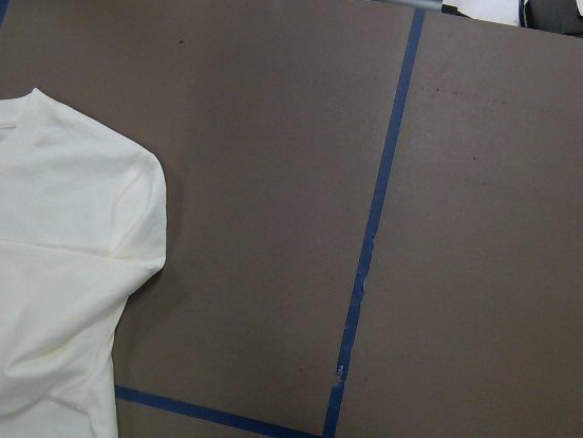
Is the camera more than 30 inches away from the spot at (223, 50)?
no
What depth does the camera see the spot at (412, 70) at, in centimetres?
45.4 centimetres
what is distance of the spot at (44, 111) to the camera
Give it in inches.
18.0 inches
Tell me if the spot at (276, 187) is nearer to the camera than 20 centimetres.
no
